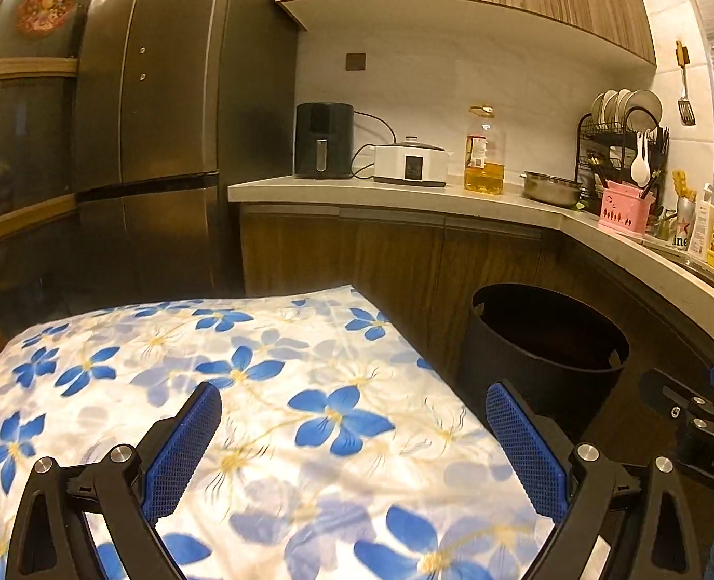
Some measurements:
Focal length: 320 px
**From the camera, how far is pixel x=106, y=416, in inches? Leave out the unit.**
9.2

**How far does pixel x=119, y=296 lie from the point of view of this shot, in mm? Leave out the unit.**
976

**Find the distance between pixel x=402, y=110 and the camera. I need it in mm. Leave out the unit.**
1225

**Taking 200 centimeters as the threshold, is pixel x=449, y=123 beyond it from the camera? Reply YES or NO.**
NO

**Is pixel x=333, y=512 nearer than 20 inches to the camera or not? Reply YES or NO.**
YES

